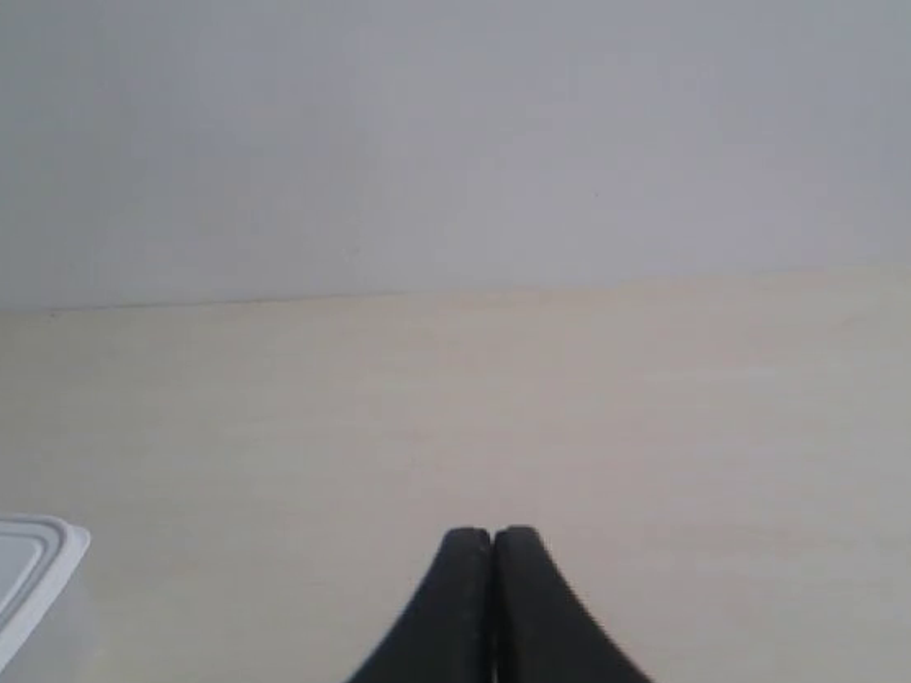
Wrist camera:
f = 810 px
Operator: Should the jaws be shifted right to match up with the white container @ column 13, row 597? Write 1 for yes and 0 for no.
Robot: 0
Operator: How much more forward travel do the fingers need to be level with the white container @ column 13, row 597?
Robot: 174 mm.
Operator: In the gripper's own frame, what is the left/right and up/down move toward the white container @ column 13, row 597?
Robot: Left 187 mm / down 128 mm.
